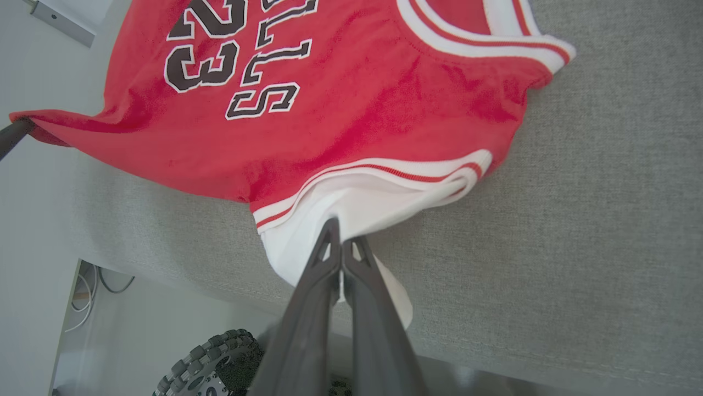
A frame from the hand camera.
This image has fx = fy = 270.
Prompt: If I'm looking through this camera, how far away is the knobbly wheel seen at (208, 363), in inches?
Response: About 16.8 in.

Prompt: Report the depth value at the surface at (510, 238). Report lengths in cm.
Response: Roughly 13.7 cm from the viewpoint.

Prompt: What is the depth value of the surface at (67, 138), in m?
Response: Maybe 0.226 m.

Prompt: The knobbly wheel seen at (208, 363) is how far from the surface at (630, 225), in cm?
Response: roughly 53.7 cm

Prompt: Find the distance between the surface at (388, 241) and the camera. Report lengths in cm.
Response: The surface at (388, 241) sits about 16.2 cm away.

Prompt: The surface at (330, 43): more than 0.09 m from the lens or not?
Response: Yes.

